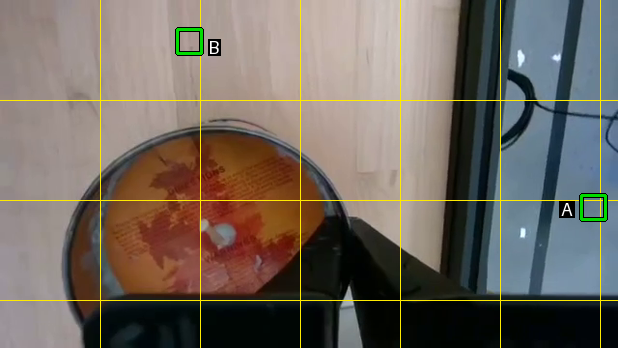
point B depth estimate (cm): 15.0
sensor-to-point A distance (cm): 139.2
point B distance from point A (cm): 183.3
